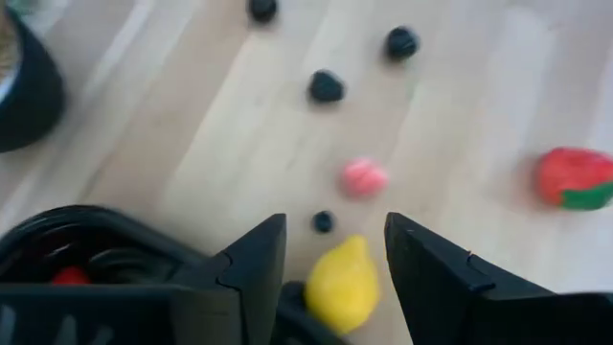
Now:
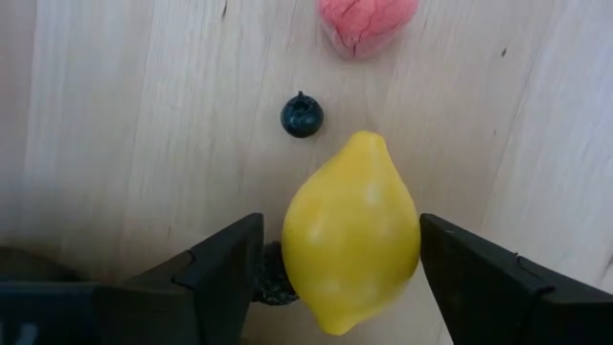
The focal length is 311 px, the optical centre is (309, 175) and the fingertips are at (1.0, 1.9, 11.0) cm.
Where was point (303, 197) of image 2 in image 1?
[323, 263]
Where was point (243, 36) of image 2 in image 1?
[300, 177]
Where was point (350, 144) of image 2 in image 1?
[349, 240]
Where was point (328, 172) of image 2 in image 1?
[334, 255]
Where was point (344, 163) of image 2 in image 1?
[346, 249]
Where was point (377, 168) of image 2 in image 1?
[362, 254]
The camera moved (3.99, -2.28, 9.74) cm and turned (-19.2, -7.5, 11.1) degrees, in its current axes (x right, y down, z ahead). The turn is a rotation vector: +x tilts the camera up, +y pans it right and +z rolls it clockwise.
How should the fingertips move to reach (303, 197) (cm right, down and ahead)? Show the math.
Same point in image 1: (323, 263)
Lens distortion: small
With the camera's turn undone = (323, 263) rotated by (19.2, 7.5, -11.1) degrees = (370, 149)
Parallax in x = 370 - 303 = 67 px
Pixels from centre = 370 - 309 = 61 px
Depth = (focal length * move right - pixels from centre * move ahead) / parallax = (311 * 3.99 - 61 * 9.74) / 67 = (1240.89 - 594.14) / 67 = 646.75 / 67 = 9.7 cm
Right of the camera = (x - centre x) * depth / focal length = (303 - 309) * 9.7 / 311 = -0.2 cm
Down from the camera = (y - centre y) * depth / focal length = (197 - 175) * 9.7 / 311 = 0.7 cm
Offset = (right, down, depth) - fingertips = (-0.2, 0.7, 9.7) - (1.0, 1.9, 11.0) = (-1.2, -1.2, -1.3) cm
Would closing now pinch that exact spot? maybe
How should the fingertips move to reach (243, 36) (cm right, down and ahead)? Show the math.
Same point in image 1: (300, 177)
Lens distortion: small
With the camera's turn undone = (300, 177) rotated by (19.2, 7.5, -11.1) degrees = (332, 67)
Parallax in x = 332 - 243 = 89 px
Pixels from centre = 332 - 309 = 23 px
Depth = (focal length * move right - pixels from centre * move ahead) / parallax = (311 * 3.99 - 23 * 9.74) / 89 = (1240.89 - 224.02) / 89 = 1016.87 / 89 = 11.4 cm
Right of the camera = (x - centre x) * depth / focal length = (243 - 309) * 11.4 / 311 = -2.4 cm
Down from the camera = (y - centre y) * depth / focal length = (36 - 175) * 11.4 / 311 = -5.1 cm
Offset = (right, down, depth) - fingertips = (-2.4, -5.1, 11.4) - (1.0, 1.9, 11.0) = (-3.4, -7.0, 0.4) cm
Would closing now pinch that exact spot? no
